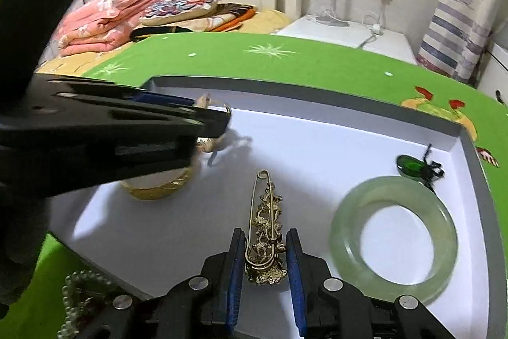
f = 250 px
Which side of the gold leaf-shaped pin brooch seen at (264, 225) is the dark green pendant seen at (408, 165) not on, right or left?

Left.

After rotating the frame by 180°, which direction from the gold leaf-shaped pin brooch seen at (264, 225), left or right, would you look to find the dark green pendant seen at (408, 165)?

Left.

